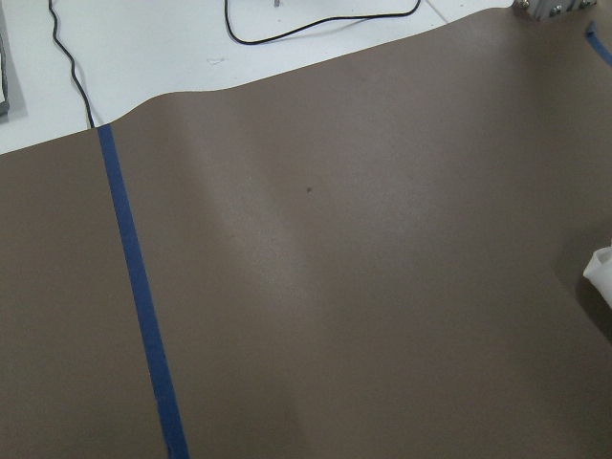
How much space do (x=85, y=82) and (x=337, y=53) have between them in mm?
297

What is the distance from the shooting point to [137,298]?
0.26 m

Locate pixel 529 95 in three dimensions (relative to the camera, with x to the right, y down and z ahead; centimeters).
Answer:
(17.2, -10.6, 34.2)

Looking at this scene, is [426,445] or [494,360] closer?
[426,445]

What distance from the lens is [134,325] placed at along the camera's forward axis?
25.4cm

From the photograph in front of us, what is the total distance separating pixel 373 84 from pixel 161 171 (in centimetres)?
17.6

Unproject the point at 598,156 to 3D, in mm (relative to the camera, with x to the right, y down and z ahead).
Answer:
(204, -53, 309)

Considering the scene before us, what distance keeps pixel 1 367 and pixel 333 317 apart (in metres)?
0.18

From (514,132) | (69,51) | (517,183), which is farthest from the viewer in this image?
(69,51)

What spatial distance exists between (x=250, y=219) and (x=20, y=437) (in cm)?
17.0

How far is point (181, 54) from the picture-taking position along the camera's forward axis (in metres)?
0.54

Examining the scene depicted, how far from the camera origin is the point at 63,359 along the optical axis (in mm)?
245

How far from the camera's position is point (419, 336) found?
9.73 inches

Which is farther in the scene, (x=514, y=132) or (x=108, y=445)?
(x=514, y=132)

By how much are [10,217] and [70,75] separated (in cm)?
30.0

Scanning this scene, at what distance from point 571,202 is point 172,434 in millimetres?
278

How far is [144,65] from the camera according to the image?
53.0 cm

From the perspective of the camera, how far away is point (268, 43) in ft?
1.79

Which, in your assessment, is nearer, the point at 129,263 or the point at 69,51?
the point at 129,263

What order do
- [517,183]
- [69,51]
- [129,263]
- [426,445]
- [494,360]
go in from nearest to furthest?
1. [426,445]
2. [494,360]
3. [129,263]
4. [517,183]
5. [69,51]

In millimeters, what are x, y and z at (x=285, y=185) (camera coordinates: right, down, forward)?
(-14, -32, 303)

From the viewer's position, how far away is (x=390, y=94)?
346 mm

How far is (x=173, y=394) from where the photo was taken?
0.769ft
